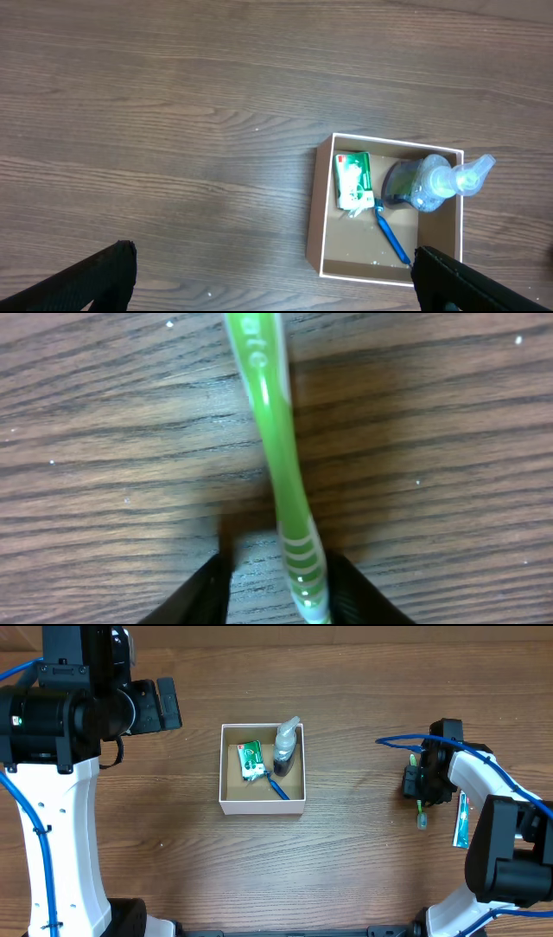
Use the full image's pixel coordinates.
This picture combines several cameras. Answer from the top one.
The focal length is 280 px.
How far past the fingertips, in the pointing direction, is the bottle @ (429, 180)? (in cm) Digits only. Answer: 23.6
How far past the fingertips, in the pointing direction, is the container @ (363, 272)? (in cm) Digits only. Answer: 20.5
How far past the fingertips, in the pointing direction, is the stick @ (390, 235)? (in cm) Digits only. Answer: 28.0
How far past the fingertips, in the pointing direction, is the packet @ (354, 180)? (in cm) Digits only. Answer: 30.9
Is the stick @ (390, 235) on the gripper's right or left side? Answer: right
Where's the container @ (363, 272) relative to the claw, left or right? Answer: right
